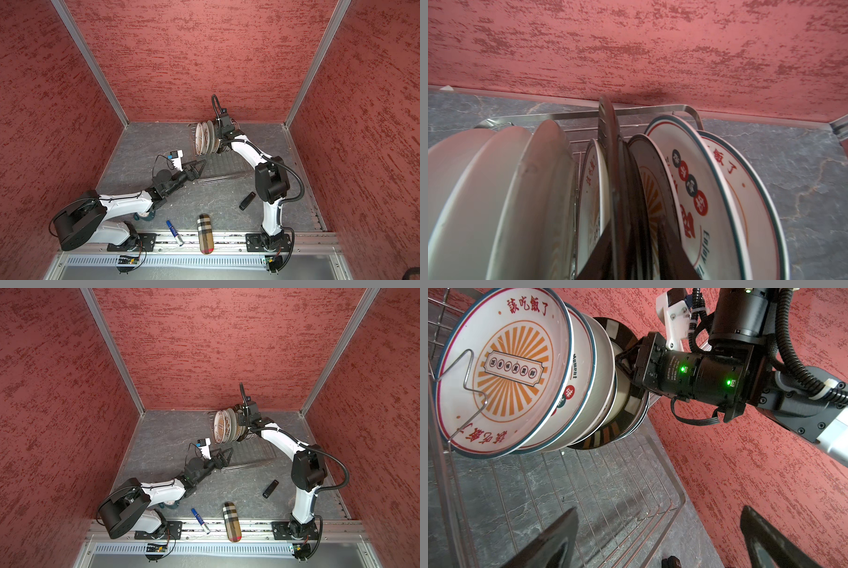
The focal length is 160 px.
[request] What vertical jog, in the tool frame, puts the fingertips in line with the white plate at column 503, row 370 (cm)?
[reply] up by 5.0 centimeters
[request] What is the projected distance from the fingertips to the white plate at column 503, row 370 along the approach direction (cm)?
[reply] approx. 15.2 centimeters
[request] lateral offset of the white plate at column 503, row 370 from the gripper fingers (cm)?
[reply] left by 19.3 centimeters
